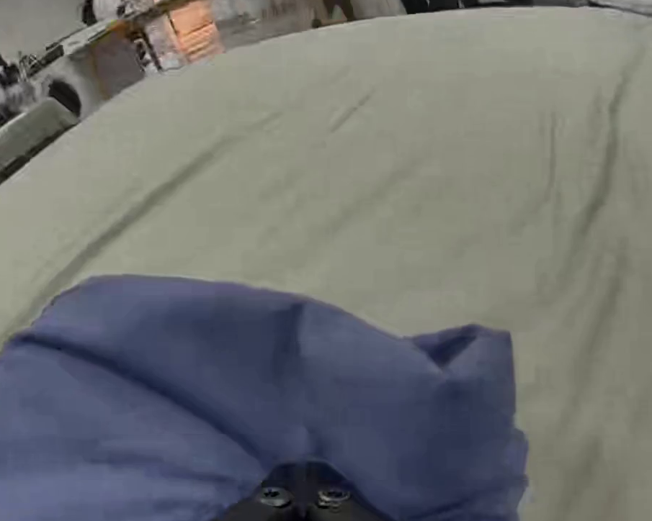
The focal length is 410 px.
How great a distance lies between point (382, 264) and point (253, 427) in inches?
4.96

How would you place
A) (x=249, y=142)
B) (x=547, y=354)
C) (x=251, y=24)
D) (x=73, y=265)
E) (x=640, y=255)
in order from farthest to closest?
(x=251, y=24) > (x=249, y=142) > (x=73, y=265) > (x=640, y=255) > (x=547, y=354)

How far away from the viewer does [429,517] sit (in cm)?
10.2

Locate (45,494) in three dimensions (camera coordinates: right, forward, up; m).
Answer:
(-0.097, 0.103, -0.079)

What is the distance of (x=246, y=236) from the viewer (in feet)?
0.915

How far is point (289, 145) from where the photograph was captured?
383 millimetres

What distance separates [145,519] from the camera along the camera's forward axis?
0.101 metres

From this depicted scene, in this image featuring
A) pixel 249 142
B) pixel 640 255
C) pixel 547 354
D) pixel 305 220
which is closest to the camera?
pixel 547 354

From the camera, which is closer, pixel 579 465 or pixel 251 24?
pixel 579 465

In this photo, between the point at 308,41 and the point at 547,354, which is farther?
the point at 308,41

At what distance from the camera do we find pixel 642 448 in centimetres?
11.0

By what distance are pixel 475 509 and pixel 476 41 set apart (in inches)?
24.46

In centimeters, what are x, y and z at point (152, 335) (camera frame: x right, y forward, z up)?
(-5.9, 12.9, -2.5)

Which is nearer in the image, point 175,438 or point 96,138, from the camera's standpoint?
point 175,438

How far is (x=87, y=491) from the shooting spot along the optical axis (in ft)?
0.345

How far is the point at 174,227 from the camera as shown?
0.321 m

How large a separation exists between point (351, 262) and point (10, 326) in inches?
11.79

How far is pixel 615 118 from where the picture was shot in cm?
28.2

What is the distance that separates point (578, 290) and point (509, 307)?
3.7 cm

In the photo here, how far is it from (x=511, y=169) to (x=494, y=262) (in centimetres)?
9.5

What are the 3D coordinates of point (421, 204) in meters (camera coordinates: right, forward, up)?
(0.061, 0.254, 0.036)

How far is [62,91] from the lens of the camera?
7.584ft

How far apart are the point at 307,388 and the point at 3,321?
1.102 feet
